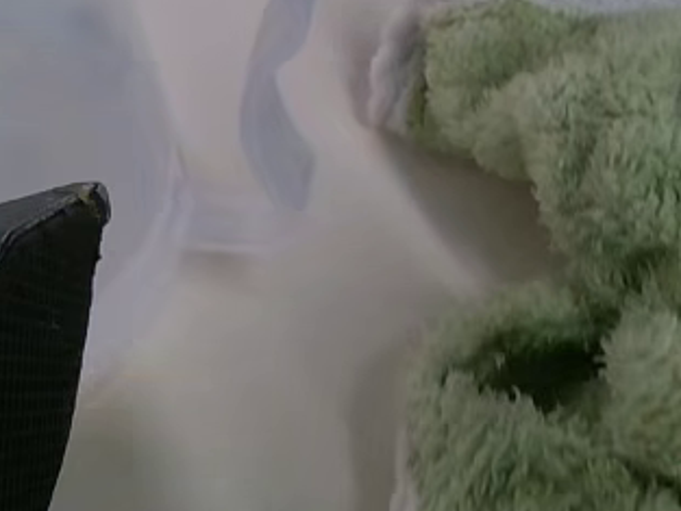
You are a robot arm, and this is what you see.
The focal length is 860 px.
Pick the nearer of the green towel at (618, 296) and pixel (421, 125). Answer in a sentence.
Weighing the green towel at (618, 296) against pixel (421, 125) for camera distance, the nearer is the green towel at (618, 296).

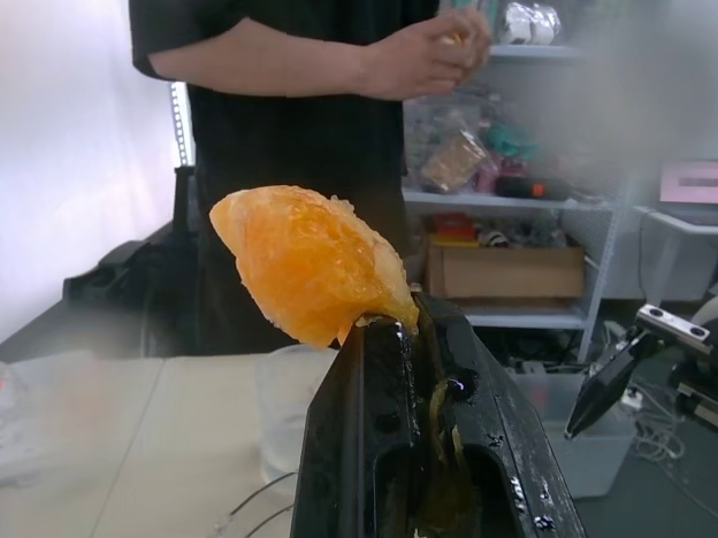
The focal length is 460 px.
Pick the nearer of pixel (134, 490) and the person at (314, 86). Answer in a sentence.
Weighing pixel (134, 490) against the person at (314, 86) for camera distance, the nearer is pixel (134, 490).

